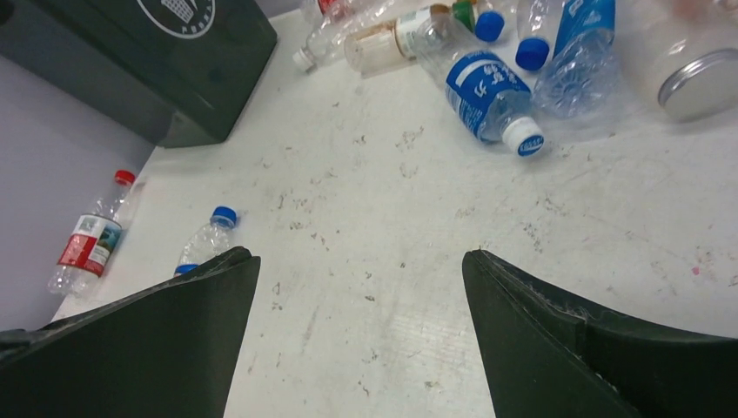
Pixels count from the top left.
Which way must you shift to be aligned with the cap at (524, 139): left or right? Right
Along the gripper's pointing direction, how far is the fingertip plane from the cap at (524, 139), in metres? Approx. 0.168 m
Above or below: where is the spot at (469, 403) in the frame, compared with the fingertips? Below
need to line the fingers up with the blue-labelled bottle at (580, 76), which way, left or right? Right
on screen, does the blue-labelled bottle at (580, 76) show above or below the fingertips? Above
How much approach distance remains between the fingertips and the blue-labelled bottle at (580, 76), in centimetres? Approx. 19.7 cm
